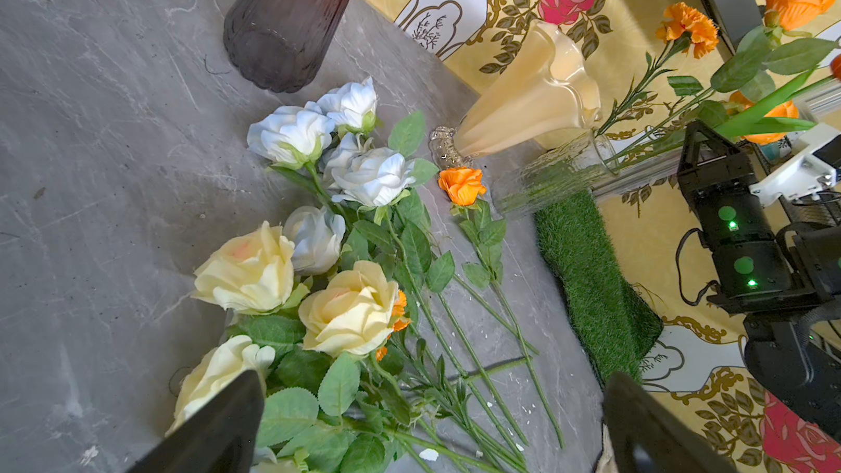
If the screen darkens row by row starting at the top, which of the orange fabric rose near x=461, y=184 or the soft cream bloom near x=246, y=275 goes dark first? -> the orange fabric rose
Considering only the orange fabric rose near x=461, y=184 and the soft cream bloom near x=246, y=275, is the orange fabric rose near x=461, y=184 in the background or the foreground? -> the background
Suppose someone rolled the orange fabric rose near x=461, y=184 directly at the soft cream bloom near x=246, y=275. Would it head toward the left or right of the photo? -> left
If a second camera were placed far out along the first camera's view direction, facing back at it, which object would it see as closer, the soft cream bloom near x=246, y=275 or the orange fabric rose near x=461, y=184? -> the orange fabric rose
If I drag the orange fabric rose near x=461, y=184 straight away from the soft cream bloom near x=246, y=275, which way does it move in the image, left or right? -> right
